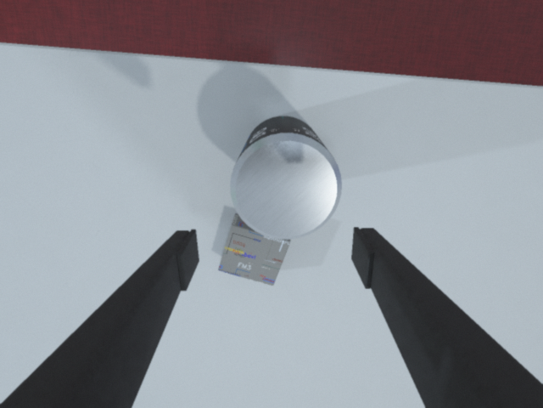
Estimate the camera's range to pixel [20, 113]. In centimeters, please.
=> around 29.5 centimeters
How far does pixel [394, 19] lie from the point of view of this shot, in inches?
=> around 30.9 inches
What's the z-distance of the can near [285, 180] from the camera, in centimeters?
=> around 20.1 centimeters
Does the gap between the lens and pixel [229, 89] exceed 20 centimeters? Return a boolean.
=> true
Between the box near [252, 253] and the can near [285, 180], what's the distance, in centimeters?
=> around 13.4 centimeters
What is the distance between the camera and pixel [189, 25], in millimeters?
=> around 795 millimeters
